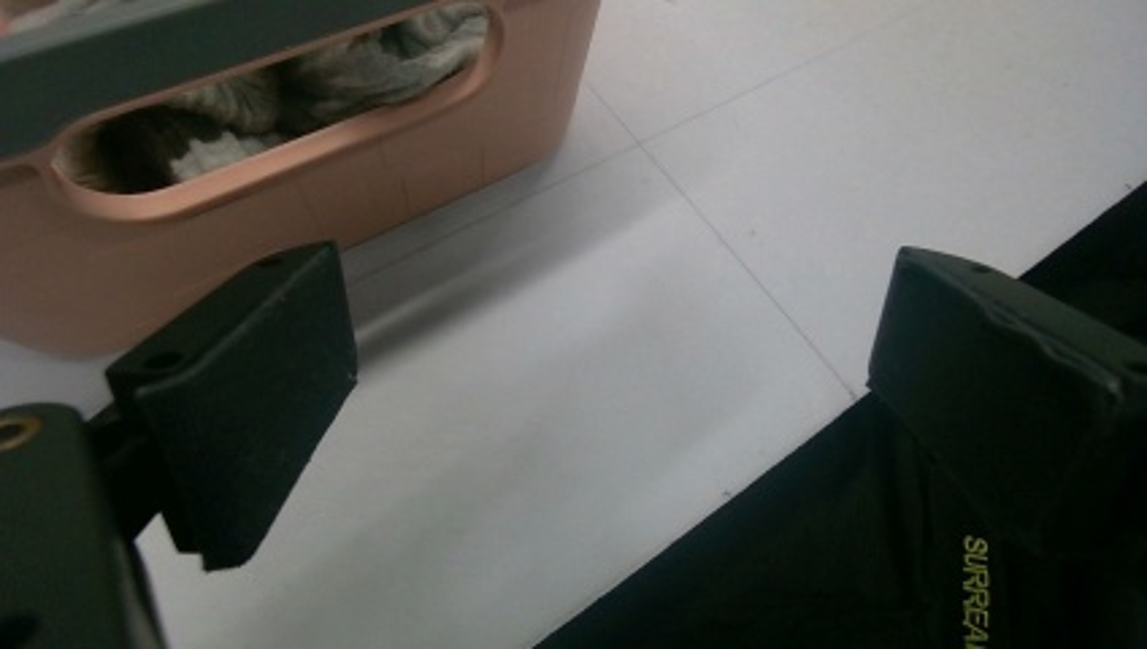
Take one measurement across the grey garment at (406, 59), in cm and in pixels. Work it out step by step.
Physical size ≈ 4.8 cm
Endpoints: (282, 103), (486, 32)
Apparent size = √((486 - 282)² + (103 - 32)²) = 216 px
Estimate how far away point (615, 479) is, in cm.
15.2
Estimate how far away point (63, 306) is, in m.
0.126
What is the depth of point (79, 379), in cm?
15.0
